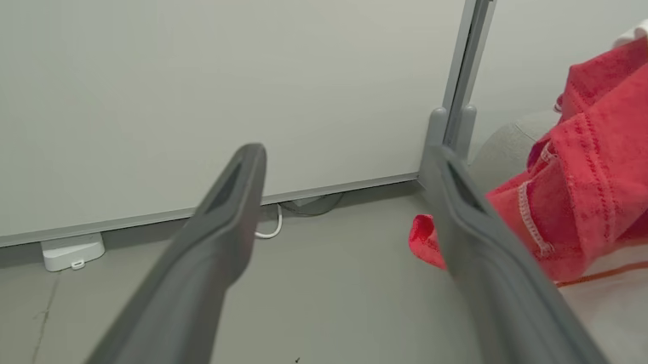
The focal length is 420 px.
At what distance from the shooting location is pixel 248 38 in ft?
2.122

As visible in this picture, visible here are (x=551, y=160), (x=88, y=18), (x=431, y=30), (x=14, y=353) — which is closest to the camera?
(x=551, y=160)

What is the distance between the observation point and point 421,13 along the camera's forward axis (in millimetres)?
718

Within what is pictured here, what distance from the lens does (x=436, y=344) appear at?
672 millimetres

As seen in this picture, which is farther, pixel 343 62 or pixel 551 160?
pixel 343 62

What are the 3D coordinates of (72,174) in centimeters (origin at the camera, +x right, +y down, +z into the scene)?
(-39.5, -1.3, 68.3)

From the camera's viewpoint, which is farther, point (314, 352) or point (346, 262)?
point (346, 262)

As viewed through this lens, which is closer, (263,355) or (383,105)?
(263,355)

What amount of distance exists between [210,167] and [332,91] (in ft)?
0.842

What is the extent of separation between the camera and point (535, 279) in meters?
0.061

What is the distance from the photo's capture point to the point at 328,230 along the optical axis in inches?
34.54

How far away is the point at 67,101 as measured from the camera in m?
0.617

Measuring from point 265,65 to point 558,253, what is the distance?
0.578 m

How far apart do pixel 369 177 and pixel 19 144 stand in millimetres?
608

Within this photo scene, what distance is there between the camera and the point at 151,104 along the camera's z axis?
65.9 centimetres

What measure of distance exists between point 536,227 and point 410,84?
64.9 centimetres

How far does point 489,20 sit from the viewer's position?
0.768 m

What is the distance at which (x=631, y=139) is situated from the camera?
0.167m

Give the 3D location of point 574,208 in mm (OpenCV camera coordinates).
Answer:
(108, 12, 172)

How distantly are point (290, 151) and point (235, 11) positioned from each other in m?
0.279

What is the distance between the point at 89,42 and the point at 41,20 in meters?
0.062

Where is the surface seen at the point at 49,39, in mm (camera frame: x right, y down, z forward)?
(-373, -194, 564)

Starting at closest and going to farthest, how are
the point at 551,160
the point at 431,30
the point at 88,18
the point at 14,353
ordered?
the point at 551,160, the point at 88,18, the point at 14,353, the point at 431,30
